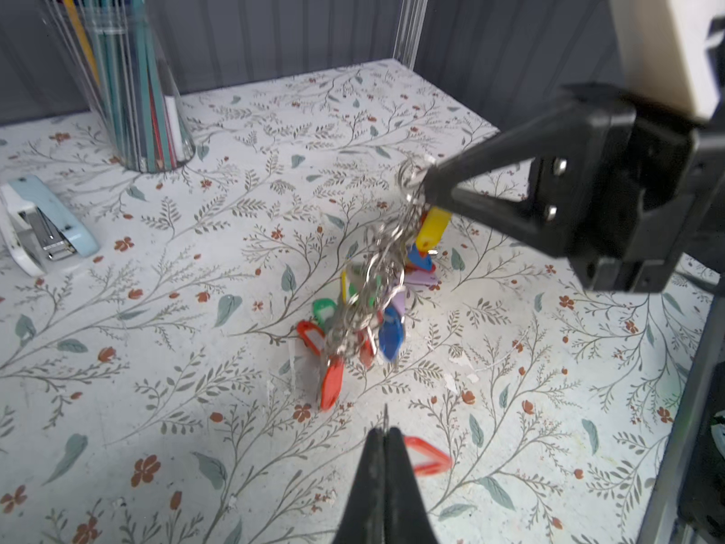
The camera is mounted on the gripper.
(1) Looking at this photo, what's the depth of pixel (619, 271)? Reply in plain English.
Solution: Close to 0.123 meters.
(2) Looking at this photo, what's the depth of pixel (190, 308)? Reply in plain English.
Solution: Close to 0.286 meters.
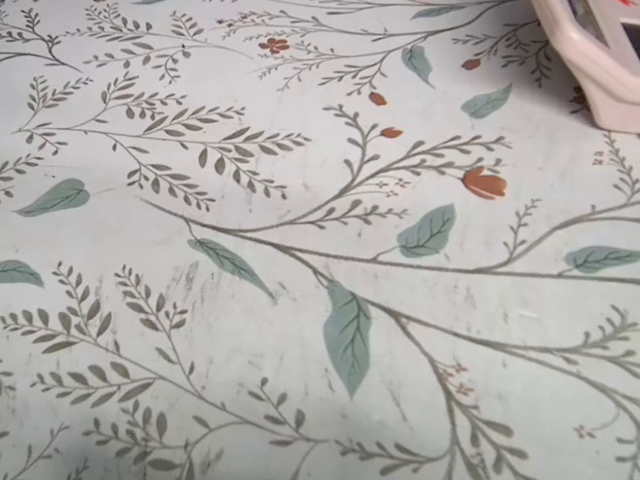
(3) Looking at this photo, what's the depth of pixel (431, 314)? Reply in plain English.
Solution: Close to 0.195 meters.
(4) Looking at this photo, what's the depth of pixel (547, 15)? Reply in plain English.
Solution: Close to 0.236 meters.
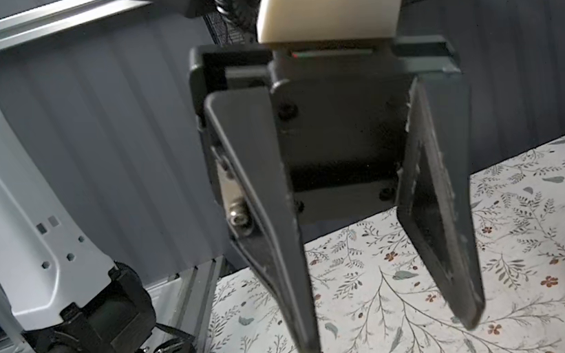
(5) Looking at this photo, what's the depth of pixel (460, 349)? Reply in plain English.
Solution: Close to 0.394 meters.
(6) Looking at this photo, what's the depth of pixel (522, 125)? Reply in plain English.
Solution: Close to 0.731 meters.
